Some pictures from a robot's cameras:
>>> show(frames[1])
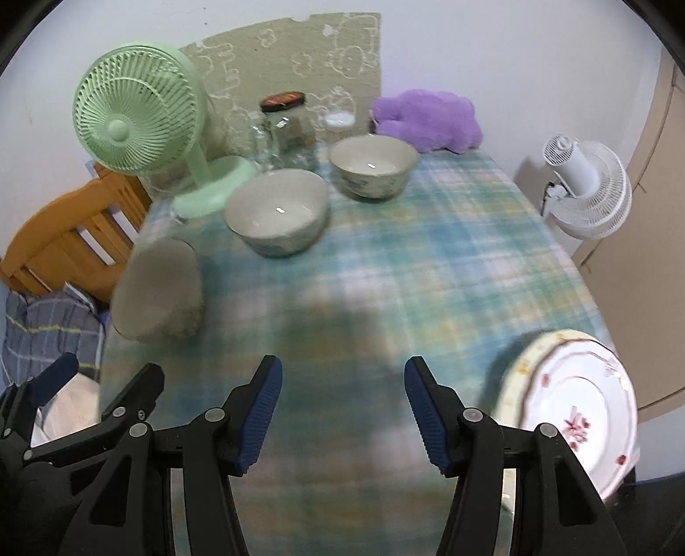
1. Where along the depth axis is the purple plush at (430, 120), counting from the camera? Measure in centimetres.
approximately 42.4 cm
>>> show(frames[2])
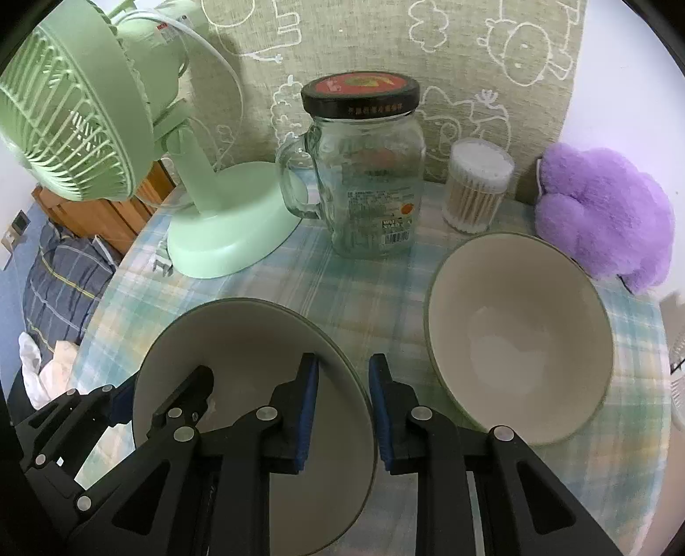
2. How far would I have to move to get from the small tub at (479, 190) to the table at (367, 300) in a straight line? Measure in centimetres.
approximately 13.0 cm
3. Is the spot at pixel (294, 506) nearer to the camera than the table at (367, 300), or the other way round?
the spot at pixel (294, 506)
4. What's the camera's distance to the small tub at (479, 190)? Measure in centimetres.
approximately 19.4 cm
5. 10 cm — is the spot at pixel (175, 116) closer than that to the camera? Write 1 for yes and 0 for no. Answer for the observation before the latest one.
0
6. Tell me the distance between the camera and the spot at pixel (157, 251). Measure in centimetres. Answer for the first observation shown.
approximately 27.1 cm
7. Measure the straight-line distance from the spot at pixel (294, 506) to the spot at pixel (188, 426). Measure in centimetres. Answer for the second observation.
approximately 7.3 cm
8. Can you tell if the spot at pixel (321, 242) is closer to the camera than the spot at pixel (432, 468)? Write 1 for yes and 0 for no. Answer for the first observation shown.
0
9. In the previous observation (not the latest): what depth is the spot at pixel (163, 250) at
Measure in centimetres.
approximately 27.2 cm
